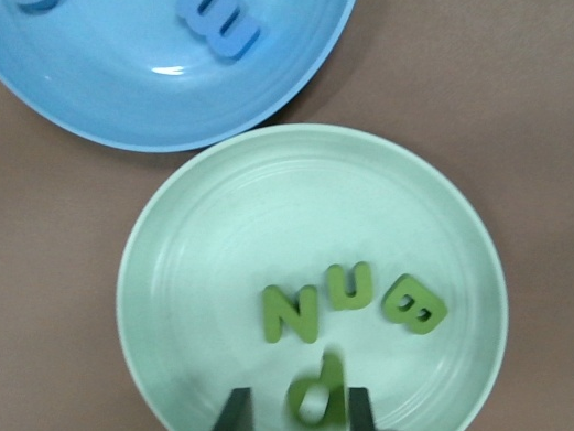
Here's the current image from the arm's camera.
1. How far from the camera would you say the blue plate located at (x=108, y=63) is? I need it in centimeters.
That's 21.5 cm.
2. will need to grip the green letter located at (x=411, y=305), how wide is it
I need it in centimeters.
It measures about 3.1 cm.
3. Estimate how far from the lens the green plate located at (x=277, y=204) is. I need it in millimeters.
Around 225 mm.
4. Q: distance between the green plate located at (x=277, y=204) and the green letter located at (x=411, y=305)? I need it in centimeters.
Best guess: 8.9 cm.
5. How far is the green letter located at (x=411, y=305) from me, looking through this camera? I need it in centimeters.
About 22.6 cm.
